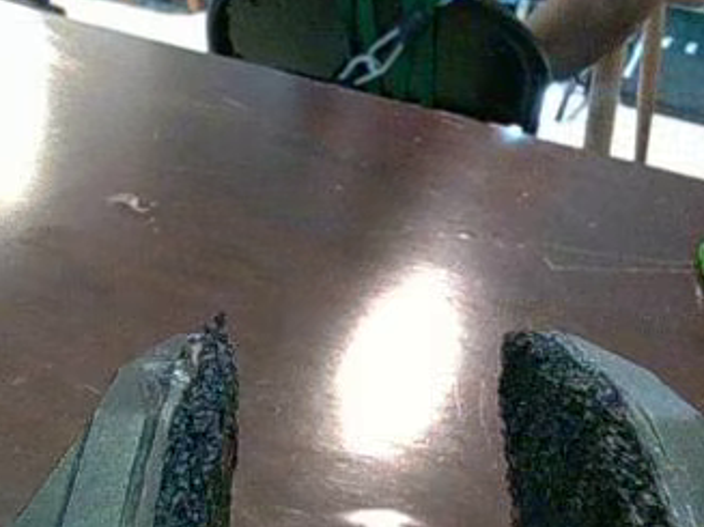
From the viewpoint of this photo, the point at (414, 282) is 38.9 centimeters away.
The Euclidean distance from the point at (395, 340) to the point at (519, 383) measures 22.9 centimeters.
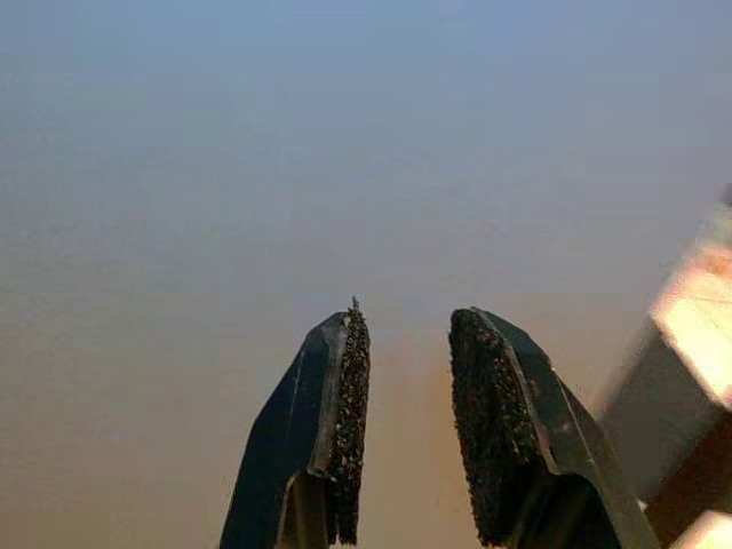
From the viewpoint of this photo, the point at (523, 455) is 6.8 centimeters away.
The Euclidean distance from the point at (331, 331) to the point at (477, 363) measures 2.9 centimeters.
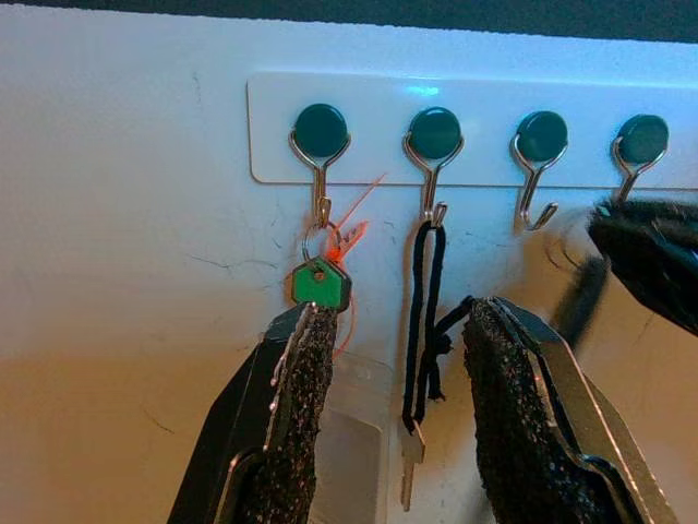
From the viewpoint of this photo, the point at (614, 240) is 12.7 centimeters away.
The Euclidean distance from the point at (161, 276) to the point at (460, 269) measures 9.2 centimeters.
